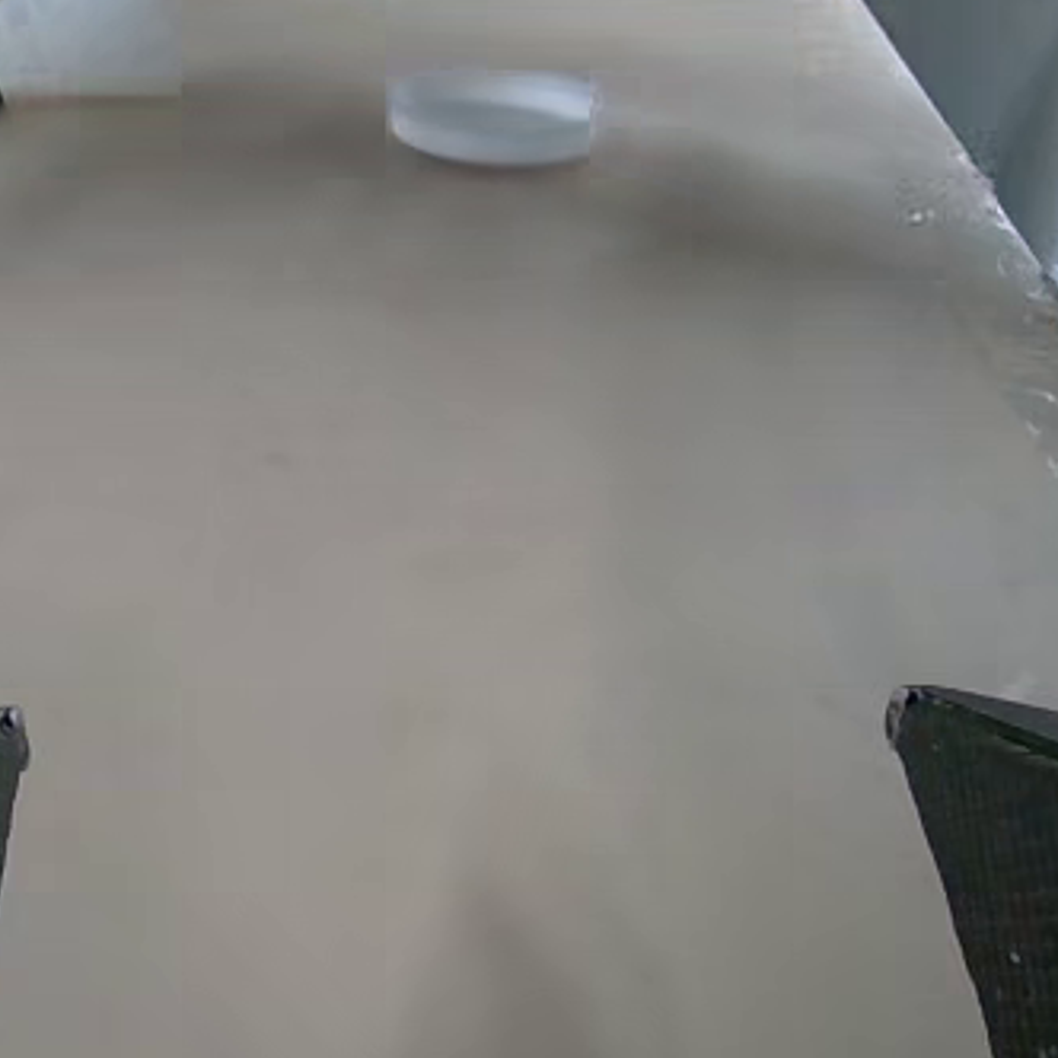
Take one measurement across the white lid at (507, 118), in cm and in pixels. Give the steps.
Physical span ≈ 6.6 cm
Edges: (389, 113), (593, 123)
Span in pixels = sqrt((593 - 389)^2 + (123 - 113)^2) = 204 px
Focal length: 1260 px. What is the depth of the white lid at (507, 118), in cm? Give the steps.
Distance = focal length * physical span / span in pixels = 1260 * 6.6 / 204 = 40.8 cm
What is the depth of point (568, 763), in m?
0.179
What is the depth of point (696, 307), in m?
0.303
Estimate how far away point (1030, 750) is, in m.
0.083
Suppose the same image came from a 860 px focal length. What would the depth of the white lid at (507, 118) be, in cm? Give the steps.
Distance = focal length * physical span / span in pixels = 860 * 6.6 / 204 = 27.8 cm
